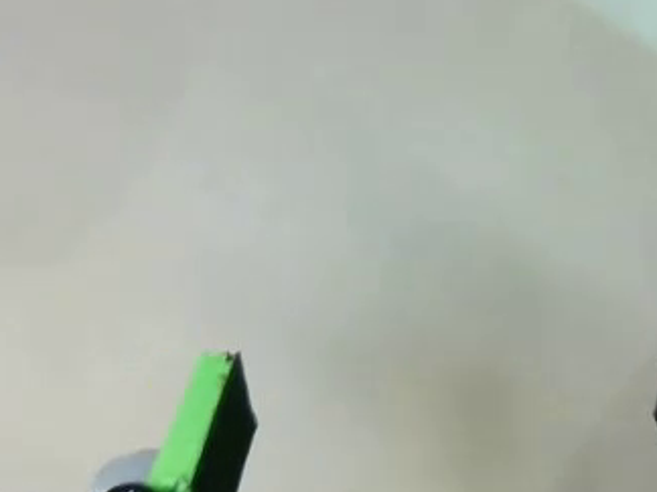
Prompt: how far away is the spot at (x=134, y=65) from the camera in this shot
A) 29cm B) 41cm C) 20cm
Response: B)

Prompt: The spot at (x=341, y=156): less than 74cm from camera?
A) Yes B) No
Response: A)

Prompt: how far away is the spot at (x=301, y=59) from the camera in this shot
A) 89cm B) 18cm C) 40cm D) 8cm
Response: C)

Prompt: What's the camera's distance to the spot at (x=558, y=61)?
A) 20cm B) 39cm C) 75cm D) 144cm
Response: B)

